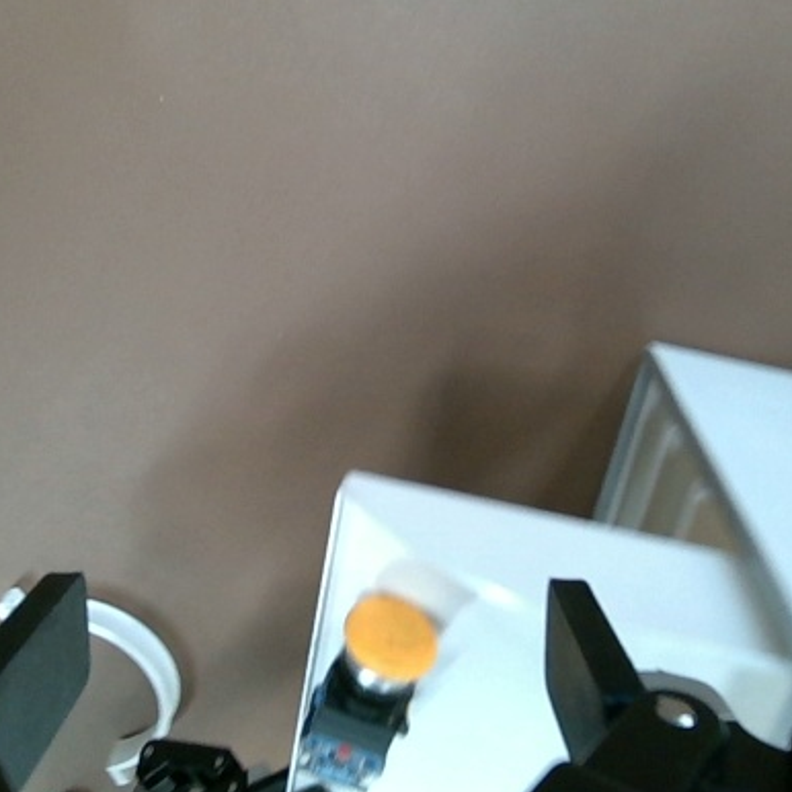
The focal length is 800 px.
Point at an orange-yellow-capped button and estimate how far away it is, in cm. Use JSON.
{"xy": [392, 641], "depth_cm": 30.3}
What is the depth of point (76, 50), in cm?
48.2
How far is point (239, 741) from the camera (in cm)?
65.8
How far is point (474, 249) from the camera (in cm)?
49.4
